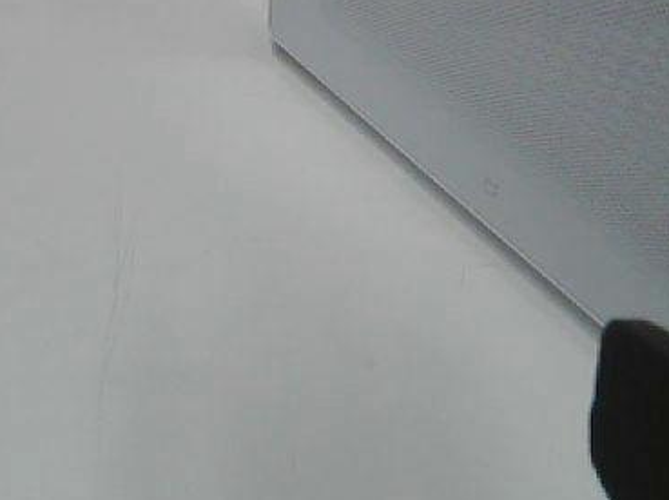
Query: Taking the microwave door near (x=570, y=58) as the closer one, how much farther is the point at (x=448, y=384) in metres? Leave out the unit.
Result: 0.056
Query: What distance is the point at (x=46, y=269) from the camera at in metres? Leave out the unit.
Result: 0.442
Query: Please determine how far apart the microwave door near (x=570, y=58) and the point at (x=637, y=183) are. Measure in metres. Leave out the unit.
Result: 0.056
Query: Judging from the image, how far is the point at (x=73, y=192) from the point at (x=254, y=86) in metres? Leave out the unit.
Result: 0.130
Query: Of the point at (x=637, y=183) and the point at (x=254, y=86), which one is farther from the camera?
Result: point at (x=254, y=86)
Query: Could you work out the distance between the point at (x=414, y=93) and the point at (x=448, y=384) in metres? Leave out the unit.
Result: 0.146
